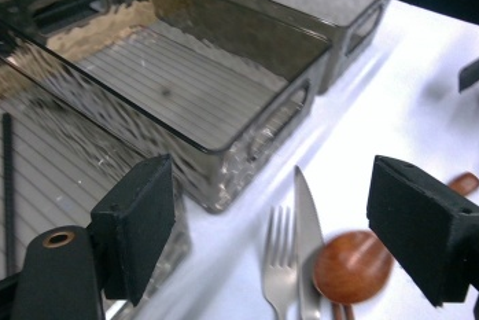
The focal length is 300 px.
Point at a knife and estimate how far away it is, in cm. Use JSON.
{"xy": [309, 234], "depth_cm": 21.9}
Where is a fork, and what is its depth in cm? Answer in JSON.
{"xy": [280, 268], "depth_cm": 20.2}
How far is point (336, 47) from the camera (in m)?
0.272
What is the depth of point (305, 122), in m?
0.290
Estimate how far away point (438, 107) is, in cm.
31.8
